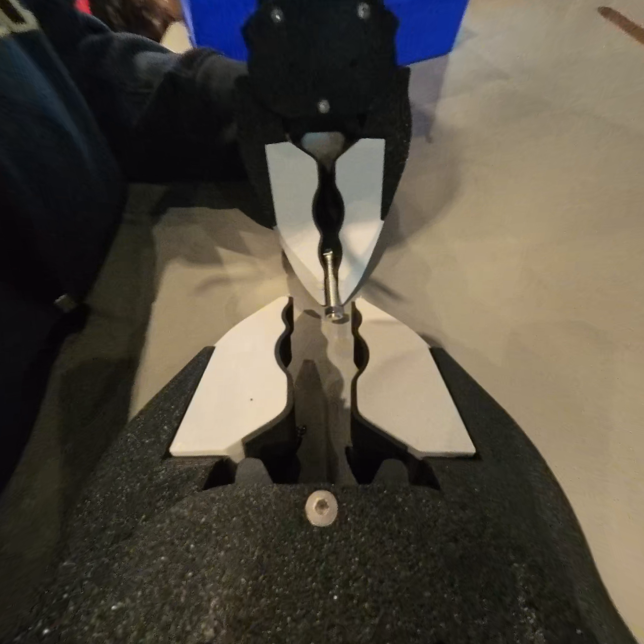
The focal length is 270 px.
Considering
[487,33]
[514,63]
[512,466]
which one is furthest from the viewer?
[487,33]

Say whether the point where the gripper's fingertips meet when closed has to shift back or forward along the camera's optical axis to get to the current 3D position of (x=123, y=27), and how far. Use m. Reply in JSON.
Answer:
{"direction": "forward", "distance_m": 0.640}

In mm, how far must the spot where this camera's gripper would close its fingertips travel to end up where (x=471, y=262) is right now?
116

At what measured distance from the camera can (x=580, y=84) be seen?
273 mm

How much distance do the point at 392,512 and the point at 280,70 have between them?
179 millimetres

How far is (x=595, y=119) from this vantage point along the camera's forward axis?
0.806 feet

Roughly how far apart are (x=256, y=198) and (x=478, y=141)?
205mm

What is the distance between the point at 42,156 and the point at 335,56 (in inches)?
6.17

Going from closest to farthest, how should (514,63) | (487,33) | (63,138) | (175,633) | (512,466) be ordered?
1. (175,633)
2. (512,466)
3. (63,138)
4. (514,63)
5. (487,33)

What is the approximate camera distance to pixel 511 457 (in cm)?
6.1

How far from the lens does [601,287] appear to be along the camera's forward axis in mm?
170

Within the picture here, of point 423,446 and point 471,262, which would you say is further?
point 471,262

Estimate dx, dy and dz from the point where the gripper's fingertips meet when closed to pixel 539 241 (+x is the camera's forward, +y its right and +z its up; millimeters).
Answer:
(47, 152, 46)

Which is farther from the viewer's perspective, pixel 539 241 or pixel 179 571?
pixel 539 241

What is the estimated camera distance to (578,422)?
0.450 feet

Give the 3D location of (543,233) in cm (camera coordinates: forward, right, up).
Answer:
(19.2, 15.8, 6.3)

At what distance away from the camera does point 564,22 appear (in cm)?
33.6

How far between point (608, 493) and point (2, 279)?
292 mm

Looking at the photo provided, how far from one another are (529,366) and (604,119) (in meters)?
0.268

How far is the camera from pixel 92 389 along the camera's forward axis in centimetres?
16.2

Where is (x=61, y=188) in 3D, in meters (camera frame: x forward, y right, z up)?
(0.150, -0.144, 0.074)

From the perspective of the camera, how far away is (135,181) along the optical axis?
243mm

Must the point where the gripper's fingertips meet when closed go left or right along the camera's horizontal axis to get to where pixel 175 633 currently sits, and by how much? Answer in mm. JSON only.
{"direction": "left", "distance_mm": 20}

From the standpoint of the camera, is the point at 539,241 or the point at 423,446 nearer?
the point at 423,446

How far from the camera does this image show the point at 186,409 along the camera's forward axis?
0.233ft

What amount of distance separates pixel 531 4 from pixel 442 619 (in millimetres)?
636

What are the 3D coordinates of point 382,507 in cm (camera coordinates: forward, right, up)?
(4.9, 1.1, -3.3)
